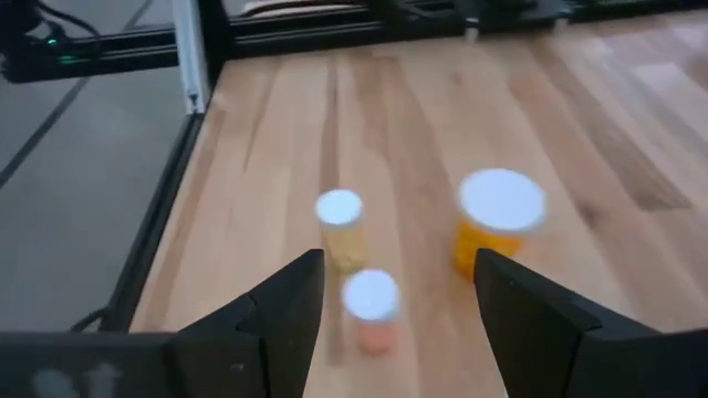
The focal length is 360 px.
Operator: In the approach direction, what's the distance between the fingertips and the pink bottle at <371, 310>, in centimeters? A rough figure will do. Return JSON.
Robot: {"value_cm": 4}
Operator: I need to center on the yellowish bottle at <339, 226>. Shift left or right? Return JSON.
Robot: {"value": "left"}
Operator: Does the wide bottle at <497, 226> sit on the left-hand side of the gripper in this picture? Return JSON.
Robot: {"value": false}
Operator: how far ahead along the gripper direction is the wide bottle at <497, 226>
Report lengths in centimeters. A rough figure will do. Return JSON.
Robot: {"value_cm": 7}
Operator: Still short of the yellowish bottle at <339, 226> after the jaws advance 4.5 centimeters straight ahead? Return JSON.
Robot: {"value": true}
